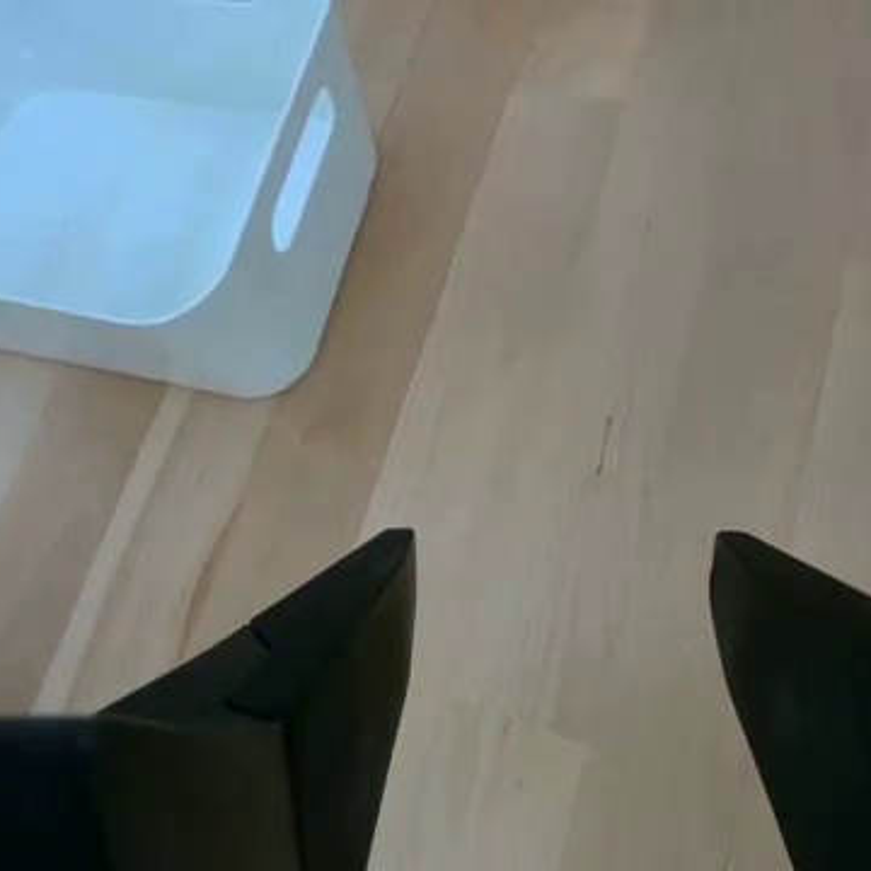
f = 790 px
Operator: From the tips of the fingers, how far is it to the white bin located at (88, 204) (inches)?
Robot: Distance is 12.3 inches.
